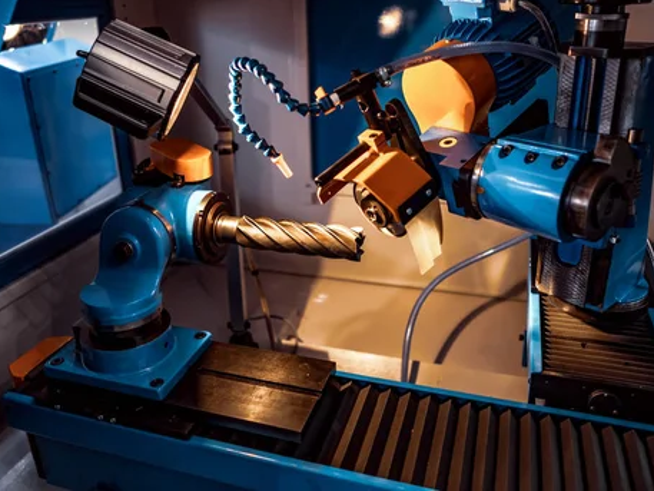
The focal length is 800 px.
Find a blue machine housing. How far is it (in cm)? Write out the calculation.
Pixel: (136, 298)
Opposite edges: (113, 390), (168, 186)
Size in the image = √((168 − 113)² + (390 − 186)²) = 211 px
True size ≈ 27.9 cm
Depth = focal length × true size ÷ size in the image = 800 × 27.9 ÷ 211 = 105.8 cm
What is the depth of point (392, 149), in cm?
83.8
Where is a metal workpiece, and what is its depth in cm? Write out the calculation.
Pixel: (289, 236)
Opposite edges: (213, 228), (362, 244)
Size in the image = √((362 − 213)² + (244 − 228)²) = 150 px
True size ≈ 18.1 cm
Depth = focal length × true size ÷ size in the image = 800 × 18.1 ÷ 150 = 96.5 cm
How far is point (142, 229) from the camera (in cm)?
103.5
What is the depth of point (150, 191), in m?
1.073
